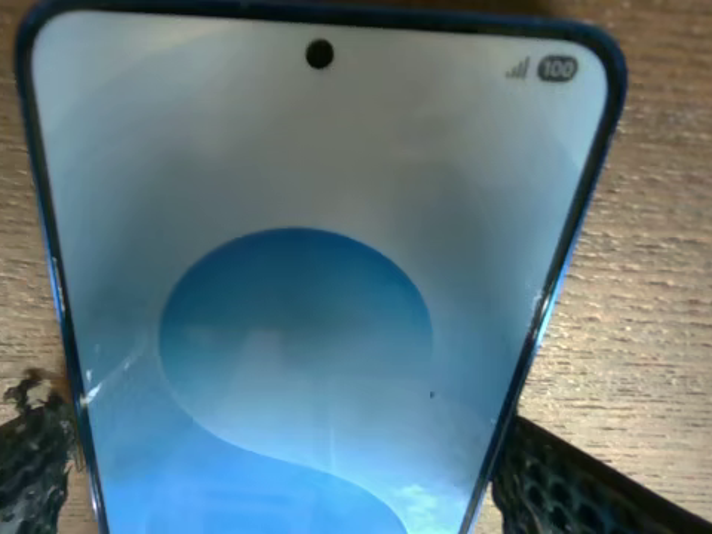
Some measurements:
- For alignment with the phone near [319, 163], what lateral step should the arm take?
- The TCP must translate sideways to align with the phone near [319, 163], by 0.5 centimetres to the right.
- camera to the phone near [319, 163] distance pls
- The depth of the phone near [319, 163] is 6.7 centimetres.
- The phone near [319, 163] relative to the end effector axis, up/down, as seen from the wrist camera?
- The up/down offset of the phone near [319, 163] from the tool axis, in the gripper's frame, is 5.6 centimetres up.
